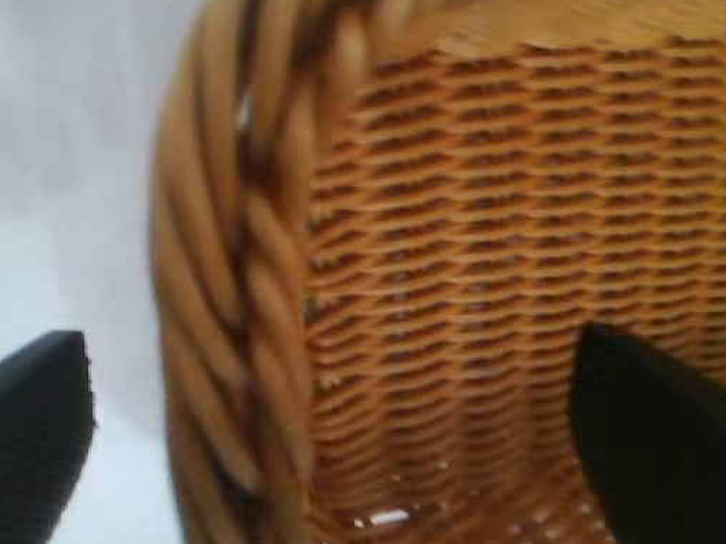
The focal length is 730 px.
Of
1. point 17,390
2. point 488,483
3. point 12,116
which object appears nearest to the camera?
point 17,390

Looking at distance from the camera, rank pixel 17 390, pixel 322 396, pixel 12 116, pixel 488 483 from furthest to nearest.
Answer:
pixel 488 483, pixel 322 396, pixel 12 116, pixel 17 390

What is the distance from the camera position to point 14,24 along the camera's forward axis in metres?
0.14

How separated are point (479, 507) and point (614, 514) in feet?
0.40

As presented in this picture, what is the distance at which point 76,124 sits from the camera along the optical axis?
0.486 ft

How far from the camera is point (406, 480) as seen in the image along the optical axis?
0.21 metres

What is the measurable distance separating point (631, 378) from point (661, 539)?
0.78 inches

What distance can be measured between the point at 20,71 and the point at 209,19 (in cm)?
3.8

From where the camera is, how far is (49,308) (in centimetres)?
16.0

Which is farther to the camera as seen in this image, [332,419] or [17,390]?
[332,419]

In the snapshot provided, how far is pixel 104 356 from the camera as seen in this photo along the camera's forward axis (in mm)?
169

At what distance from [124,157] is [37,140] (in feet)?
0.06

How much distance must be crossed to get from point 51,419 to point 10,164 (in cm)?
6.8

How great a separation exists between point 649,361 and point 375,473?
0.12 metres

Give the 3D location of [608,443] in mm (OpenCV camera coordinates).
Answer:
(34, 24, 106)

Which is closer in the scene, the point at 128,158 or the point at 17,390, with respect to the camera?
the point at 17,390

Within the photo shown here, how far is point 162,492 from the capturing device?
189 millimetres

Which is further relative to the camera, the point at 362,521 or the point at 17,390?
the point at 362,521

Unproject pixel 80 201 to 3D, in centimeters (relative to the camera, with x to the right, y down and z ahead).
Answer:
(-6.0, -1.5, 15.4)

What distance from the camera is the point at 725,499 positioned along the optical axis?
78 millimetres

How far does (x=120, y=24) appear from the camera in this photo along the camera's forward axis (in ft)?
0.47

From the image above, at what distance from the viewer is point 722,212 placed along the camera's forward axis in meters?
0.22

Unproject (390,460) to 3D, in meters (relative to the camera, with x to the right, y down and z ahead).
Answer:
(0.008, 0.052, 0.210)
